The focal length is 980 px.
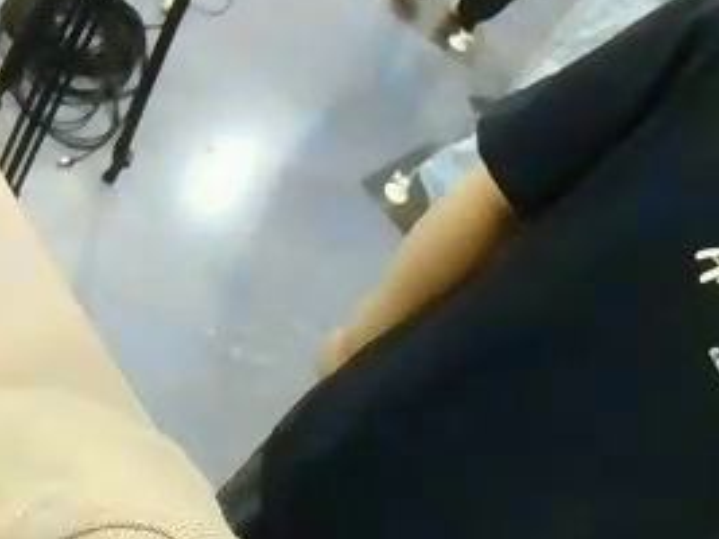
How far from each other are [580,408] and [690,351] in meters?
0.069

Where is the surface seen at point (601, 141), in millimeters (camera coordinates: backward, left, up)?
(-515, -131, 69)

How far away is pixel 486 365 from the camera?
537 millimetres

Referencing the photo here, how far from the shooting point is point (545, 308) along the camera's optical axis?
0.514 m

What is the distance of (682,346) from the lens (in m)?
0.467

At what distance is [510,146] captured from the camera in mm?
548

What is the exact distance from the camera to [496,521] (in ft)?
1.753

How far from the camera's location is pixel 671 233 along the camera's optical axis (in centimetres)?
46.8

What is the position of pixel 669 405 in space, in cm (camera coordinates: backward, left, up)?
(-47.5, -15.7, -6.8)

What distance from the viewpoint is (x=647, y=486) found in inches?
19.10

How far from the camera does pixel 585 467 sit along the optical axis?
503 millimetres

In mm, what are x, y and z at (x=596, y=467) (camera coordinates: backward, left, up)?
(-499, -125, -104)

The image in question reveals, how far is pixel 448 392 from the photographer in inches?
21.79
